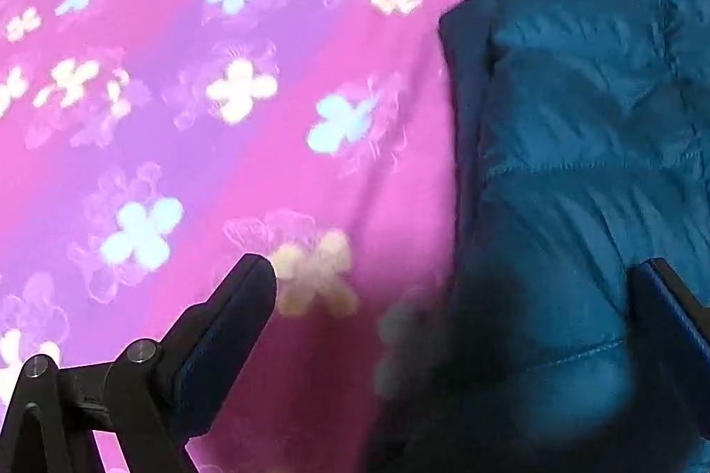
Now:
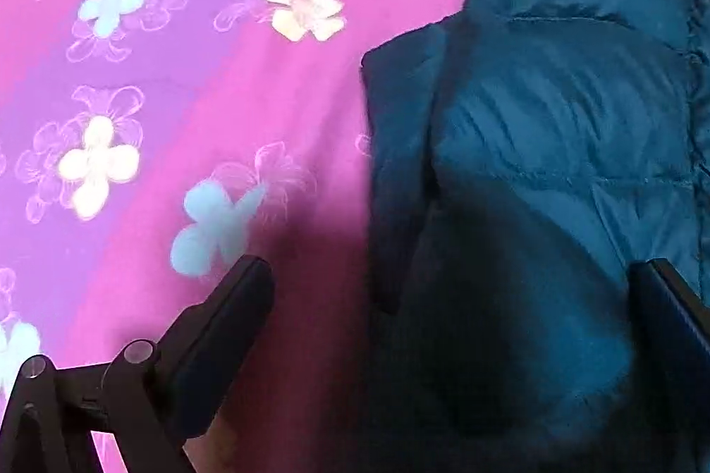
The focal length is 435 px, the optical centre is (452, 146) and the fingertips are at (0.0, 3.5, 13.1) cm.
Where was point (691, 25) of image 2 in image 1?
out of view
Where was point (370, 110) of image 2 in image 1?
[448, 50]
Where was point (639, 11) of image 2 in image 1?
out of view
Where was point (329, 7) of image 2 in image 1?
out of view
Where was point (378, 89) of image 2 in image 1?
[451, 41]
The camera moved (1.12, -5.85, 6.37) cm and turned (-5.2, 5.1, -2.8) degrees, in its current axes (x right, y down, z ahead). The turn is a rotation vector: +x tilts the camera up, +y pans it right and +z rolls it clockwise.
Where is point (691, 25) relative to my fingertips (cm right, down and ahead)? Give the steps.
Same point in image 1: out of view, so can't triangulate
Depth by eye ≈ 15.3 cm
Right of the camera ≈ 9.7 cm
Down from the camera ≈ -4.9 cm
Offset = (right, down, depth) - fingertips = (9.7, -4.9, 15.3) - (0.0, 3.5, 13.1) = (9.7, -8.4, 2.2) cm
Between the fingers? no
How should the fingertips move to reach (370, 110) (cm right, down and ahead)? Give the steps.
Same point in image 1: (448, 50)
Lens distortion: small
With the camera's turn undone = (448, 50) rotated by (5.2, -5.1, 2.8) degrees = (414, 6)
Shift in y = 6 - 110 = -104 px
Pixels from centre = 6 - 146 = -140 px
Depth = (focal length × move down - pixels from centre × move ahead) / shift = (435 × (-5.85) - (-140) × 6.37) / (-104) = (-2544.75 - (-891.8)) / (-104) = -1652.95 / (-104) = 15.9 cm
Right of the camera = (x - centre x) × depth / focal length = (370 - 452) × 15.9 / 435 = -3.0 cm
Down from the camera = (y - centre y) × depth / focal length = (110 - 146) × 15.9 / 435 = -1.3 cm
Offset = (right, down, depth) - fingertips = (-3.0, -1.3, 15.9) - (0.0, 3.5, 13.1) = (-3.0, -4.8, 2.8) cm
Between the fingers? no
